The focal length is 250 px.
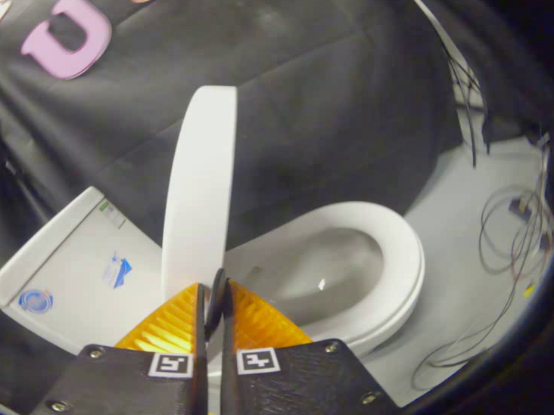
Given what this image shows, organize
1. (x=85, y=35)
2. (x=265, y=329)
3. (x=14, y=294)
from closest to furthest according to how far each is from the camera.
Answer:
(x=265, y=329) → (x=14, y=294) → (x=85, y=35)

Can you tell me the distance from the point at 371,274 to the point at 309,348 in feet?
1.129

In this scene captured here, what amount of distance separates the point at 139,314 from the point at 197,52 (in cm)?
68.2

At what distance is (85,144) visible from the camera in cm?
56.4

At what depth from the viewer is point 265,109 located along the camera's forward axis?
1.953 ft

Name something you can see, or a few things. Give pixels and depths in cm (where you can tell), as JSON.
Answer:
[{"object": "white tank", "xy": [76, 265], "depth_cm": 26.7}, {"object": "open bowl", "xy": [325, 269], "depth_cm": 47.8}, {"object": "pale floor", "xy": [446, 212]}, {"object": "white toilet lid", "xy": [198, 190]}, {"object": "seat", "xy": [397, 250], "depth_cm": 33.9}]

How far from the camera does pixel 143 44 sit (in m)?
0.443

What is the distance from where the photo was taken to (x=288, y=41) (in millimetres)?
502

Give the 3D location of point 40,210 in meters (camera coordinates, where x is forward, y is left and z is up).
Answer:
(0.460, 0.647, -0.024)

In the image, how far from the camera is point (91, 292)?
267 mm

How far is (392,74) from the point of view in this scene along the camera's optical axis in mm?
566

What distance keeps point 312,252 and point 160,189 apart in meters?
0.493

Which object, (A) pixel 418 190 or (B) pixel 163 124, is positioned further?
(A) pixel 418 190

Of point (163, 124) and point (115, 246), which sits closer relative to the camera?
point (115, 246)

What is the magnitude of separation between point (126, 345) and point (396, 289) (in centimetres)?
32.6

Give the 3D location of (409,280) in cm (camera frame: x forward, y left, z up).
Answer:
(29.5, -19.0, -11.5)

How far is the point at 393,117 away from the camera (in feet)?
2.108

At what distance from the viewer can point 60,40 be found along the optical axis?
343 mm
